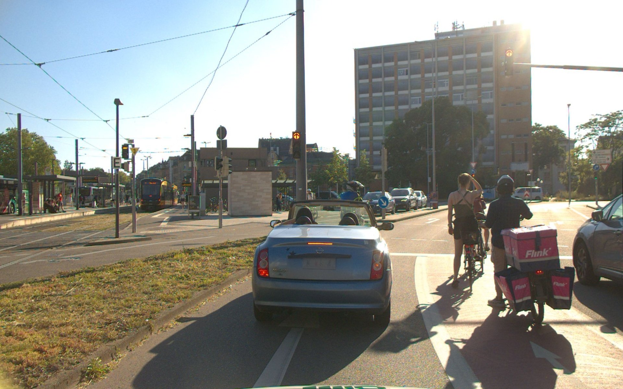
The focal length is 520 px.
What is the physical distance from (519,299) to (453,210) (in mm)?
2860

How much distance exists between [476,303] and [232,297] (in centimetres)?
354

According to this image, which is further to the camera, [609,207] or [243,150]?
[243,150]

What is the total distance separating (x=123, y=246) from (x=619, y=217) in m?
13.2

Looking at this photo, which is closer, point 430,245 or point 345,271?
point 345,271

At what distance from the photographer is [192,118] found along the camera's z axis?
39188mm

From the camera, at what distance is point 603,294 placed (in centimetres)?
818

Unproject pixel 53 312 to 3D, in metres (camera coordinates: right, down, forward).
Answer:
(-3.11, 1.37, 6.18)

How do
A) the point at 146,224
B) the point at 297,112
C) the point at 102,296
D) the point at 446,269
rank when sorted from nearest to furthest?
the point at 102,296, the point at 446,269, the point at 297,112, the point at 146,224

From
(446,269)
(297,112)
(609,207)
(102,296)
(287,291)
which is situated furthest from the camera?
(297,112)

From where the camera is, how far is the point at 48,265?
469 inches

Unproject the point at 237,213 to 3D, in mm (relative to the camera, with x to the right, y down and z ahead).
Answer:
(-5179, 1365, 34345)

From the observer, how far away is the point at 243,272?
9.34 m

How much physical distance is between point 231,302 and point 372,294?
7.87ft

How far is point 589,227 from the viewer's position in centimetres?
899

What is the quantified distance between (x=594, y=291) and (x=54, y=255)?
12.8 m

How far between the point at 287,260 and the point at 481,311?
2.87 m

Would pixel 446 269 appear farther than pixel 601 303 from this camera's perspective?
Yes

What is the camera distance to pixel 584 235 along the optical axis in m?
9.05

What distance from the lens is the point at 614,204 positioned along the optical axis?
841 centimetres

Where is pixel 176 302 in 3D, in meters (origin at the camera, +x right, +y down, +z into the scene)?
(-1.80, 1.36, 6.70)

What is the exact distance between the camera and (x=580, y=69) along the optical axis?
55.9ft

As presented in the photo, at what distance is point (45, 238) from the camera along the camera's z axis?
67.7 ft
